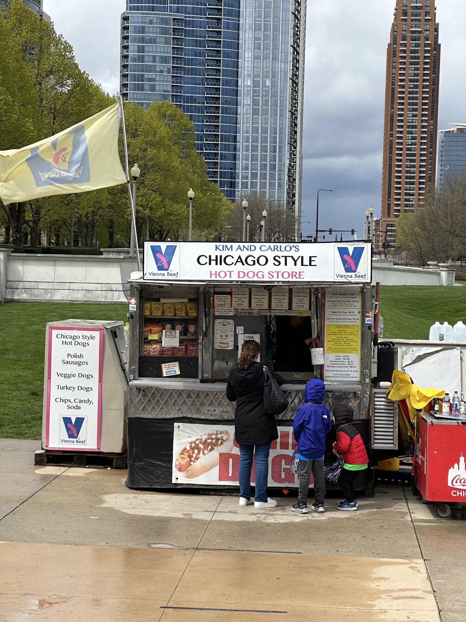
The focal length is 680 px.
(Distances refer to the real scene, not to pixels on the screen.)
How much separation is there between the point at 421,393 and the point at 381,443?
72cm

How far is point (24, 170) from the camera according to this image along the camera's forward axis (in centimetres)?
967

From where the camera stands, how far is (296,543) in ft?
19.9

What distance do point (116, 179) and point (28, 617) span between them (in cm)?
654

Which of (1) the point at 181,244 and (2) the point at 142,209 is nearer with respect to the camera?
(1) the point at 181,244

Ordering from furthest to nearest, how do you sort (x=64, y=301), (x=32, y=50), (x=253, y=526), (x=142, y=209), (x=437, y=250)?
(x=437, y=250), (x=142, y=209), (x=32, y=50), (x=64, y=301), (x=253, y=526)

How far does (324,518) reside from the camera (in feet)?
22.4

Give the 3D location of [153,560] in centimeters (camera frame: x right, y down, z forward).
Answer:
(-65, 205, 557)

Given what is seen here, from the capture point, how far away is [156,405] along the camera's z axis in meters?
7.73

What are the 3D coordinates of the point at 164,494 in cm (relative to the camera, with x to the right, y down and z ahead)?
(-77, 205, 760)

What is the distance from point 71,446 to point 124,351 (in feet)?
4.43

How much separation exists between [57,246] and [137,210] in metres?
8.24

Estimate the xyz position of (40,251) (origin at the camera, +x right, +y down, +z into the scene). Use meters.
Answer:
(-10.41, -3.23, 36.72)

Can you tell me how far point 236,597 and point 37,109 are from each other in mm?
32831

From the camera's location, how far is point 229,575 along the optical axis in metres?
5.29

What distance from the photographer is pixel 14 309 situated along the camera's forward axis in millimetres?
22734

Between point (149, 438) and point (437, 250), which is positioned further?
point (437, 250)

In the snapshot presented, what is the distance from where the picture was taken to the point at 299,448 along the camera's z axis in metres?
6.96

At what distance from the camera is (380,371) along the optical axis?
8047 mm

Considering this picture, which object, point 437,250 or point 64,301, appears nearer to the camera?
point 64,301

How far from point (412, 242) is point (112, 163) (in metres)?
64.7

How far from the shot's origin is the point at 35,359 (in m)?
14.2

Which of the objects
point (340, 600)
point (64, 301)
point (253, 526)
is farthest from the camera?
point (64, 301)
